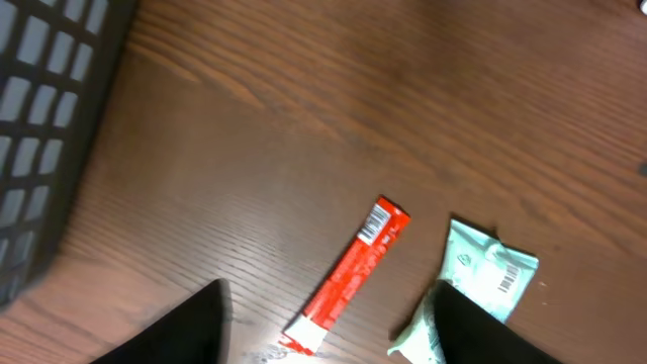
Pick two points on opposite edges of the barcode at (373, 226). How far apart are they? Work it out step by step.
Actual size ≈ 3.3 cm
Endpoints: (364, 242), (383, 209)
Size in pixels = √((383 − 364)² + (242 − 209)²) = 38 px
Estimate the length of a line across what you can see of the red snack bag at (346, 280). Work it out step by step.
Actual size ≈ 2.7 cm
Endpoints: (333, 271), (358, 289)
Size in pixels = √((358 − 333)² + (289 − 271)²) = 31 px
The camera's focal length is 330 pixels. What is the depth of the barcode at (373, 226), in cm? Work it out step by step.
Distance = focal length × actual size ÷ size in pixels = 330 × 3.3 ÷ 38 = 28.7 cm
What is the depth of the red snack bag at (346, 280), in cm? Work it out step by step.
Distance = focal length × actual size ÷ size in pixels = 330 × 2.7 ÷ 31 = 28.7 cm
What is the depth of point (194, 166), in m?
0.290
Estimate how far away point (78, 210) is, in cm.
29.2
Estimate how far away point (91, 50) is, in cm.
24.5
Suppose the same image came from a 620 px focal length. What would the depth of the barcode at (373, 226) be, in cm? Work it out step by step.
Distance = focal length × actual size ÷ size in pixels = 620 × 3.3 ÷ 38 = 53.8 cm
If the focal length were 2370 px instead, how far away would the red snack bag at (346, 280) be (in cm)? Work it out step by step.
Distance = focal length × actual size ÷ size in pixels = 2370 × 2.7 ÷ 31 = 206.4 cm
